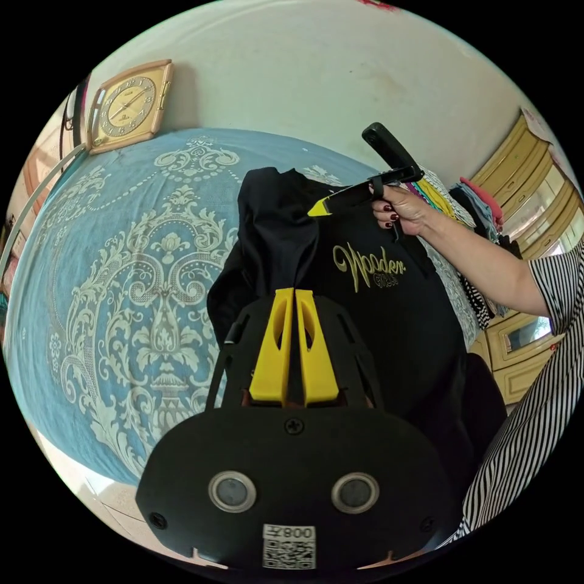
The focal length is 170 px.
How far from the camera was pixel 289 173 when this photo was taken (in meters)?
0.422

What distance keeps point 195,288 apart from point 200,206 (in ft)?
0.651

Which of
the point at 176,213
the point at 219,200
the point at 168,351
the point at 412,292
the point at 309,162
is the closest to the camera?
the point at 168,351

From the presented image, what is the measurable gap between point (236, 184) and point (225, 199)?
7.3 centimetres

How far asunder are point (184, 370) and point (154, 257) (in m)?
0.194

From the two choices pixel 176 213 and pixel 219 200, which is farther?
pixel 219 200

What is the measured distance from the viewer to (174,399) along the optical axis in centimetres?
15.9

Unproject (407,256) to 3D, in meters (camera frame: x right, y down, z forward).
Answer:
(0.376, -0.135, 0.493)

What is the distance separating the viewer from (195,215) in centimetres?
28.9

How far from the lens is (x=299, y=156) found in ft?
1.822

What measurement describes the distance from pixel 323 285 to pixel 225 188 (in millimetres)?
329

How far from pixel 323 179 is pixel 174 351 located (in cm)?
65.7

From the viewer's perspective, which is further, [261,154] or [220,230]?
[261,154]

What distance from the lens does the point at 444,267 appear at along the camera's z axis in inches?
25.39

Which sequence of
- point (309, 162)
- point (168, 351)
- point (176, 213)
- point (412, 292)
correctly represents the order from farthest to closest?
1. point (309, 162)
2. point (412, 292)
3. point (176, 213)
4. point (168, 351)

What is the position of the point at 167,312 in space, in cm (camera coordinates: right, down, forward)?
(-18.4, 2.2, 20.4)

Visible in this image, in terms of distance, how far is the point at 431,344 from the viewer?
1.213 feet

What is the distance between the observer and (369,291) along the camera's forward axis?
357mm

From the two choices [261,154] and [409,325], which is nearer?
[409,325]

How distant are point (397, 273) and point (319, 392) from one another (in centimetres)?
46.8

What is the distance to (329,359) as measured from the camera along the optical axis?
0.243ft

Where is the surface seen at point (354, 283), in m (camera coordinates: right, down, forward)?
(0.127, -0.028, 0.351)

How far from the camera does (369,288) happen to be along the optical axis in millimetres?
360
